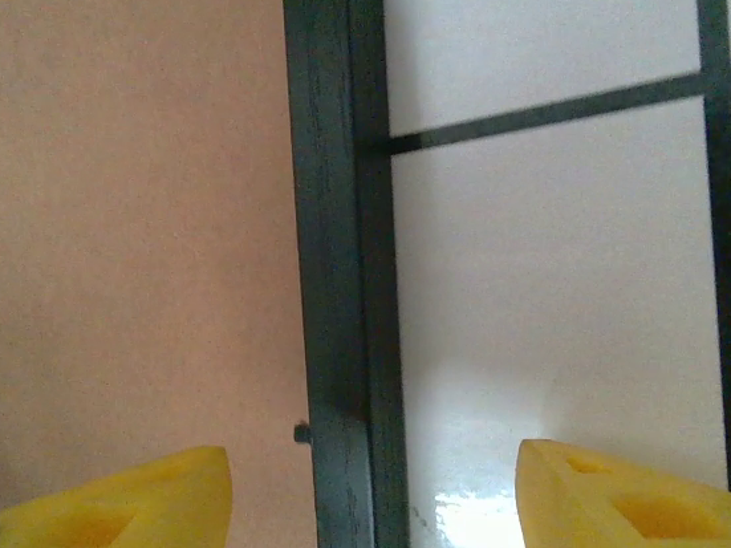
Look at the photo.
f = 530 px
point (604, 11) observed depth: 8.9 centimetres
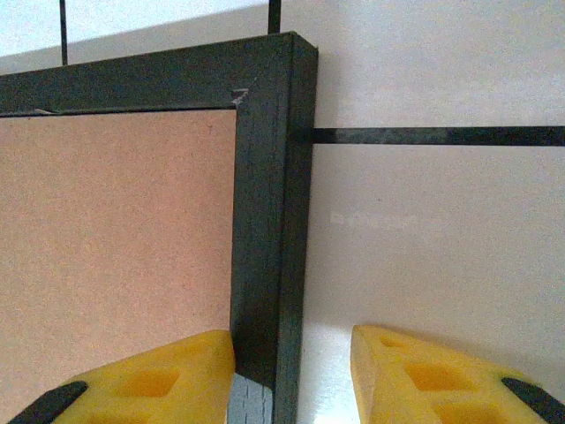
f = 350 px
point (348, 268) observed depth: 9.2 centimetres
